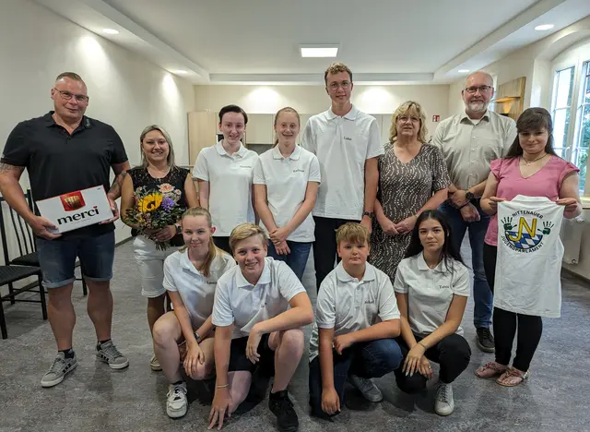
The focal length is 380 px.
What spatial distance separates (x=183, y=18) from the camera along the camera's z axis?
16.0ft

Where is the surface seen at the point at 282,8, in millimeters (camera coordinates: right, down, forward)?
(-145, -2405, 4469)

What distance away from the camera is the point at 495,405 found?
76.0 inches

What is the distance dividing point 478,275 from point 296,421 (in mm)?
1558

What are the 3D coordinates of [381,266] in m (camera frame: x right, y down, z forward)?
(0.52, 0.30, 2.32)

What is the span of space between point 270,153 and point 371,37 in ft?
14.0

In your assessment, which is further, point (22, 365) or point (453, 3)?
point (453, 3)

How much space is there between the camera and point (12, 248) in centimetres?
355

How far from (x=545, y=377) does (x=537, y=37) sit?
4561mm

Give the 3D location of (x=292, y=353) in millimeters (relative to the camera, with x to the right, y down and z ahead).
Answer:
(-11, 625, 1756)

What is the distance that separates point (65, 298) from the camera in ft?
7.11

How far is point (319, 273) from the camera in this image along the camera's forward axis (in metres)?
2.40

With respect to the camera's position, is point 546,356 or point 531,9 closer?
point 546,356

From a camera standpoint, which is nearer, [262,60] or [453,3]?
[453,3]

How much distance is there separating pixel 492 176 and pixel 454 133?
0.48 metres

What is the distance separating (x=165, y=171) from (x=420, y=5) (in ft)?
12.1

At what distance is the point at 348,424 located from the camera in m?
1.80

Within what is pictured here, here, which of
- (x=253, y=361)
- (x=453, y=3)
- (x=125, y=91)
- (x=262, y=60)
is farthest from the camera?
(x=262, y=60)

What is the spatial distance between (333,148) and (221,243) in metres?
0.87

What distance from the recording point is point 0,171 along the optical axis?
200cm

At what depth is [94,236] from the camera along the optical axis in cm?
214

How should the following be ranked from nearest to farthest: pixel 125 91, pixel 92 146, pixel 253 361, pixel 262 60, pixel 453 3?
pixel 253 361 → pixel 92 146 → pixel 453 3 → pixel 125 91 → pixel 262 60

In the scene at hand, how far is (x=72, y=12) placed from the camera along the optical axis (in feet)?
13.5
